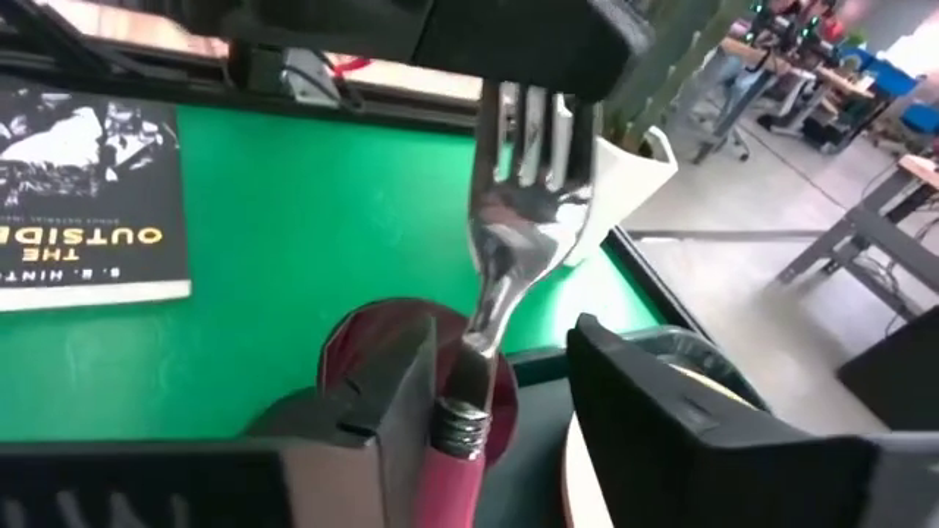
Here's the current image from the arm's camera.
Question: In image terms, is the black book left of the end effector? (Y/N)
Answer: Y

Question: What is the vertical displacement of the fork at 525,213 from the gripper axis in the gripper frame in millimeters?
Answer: up by 32 mm

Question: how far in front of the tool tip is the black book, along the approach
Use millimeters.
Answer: 207 mm

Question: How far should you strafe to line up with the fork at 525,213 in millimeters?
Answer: right by 1 mm

